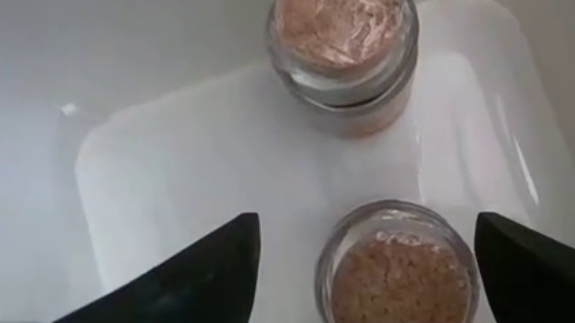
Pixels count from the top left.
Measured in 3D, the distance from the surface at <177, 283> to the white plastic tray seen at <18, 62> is 9.2 cm.
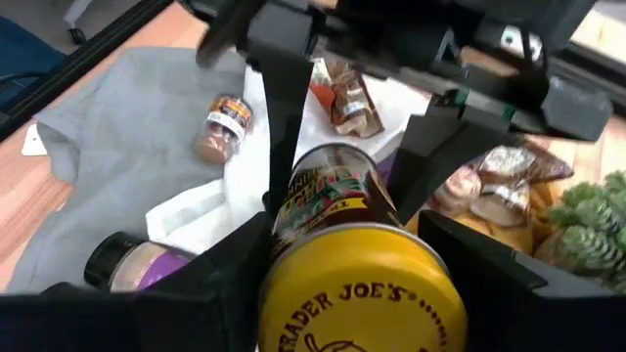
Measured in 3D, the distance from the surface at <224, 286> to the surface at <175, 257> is 19.8 cm.
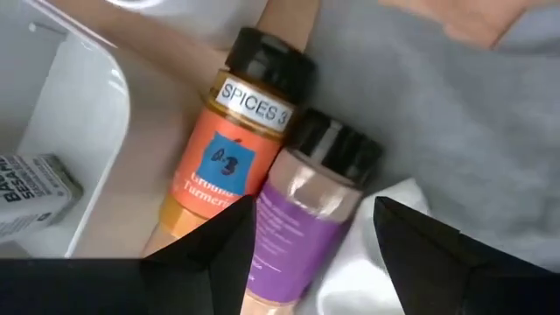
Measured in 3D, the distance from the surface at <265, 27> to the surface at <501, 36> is 13.0 cm.
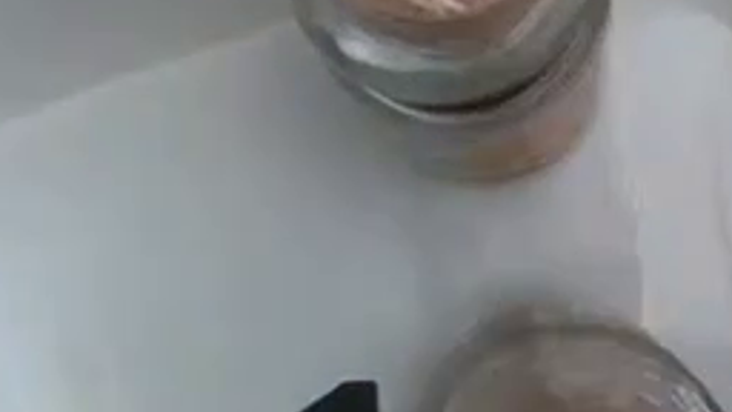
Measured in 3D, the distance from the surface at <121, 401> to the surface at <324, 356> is 3.8 cm.
